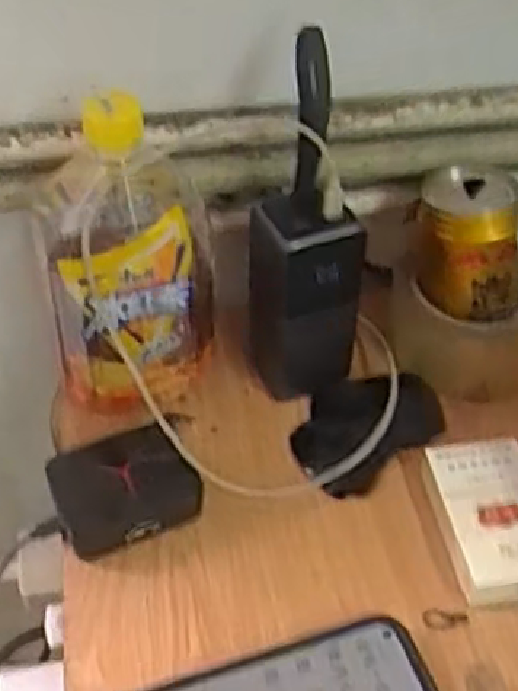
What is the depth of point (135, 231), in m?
0.49
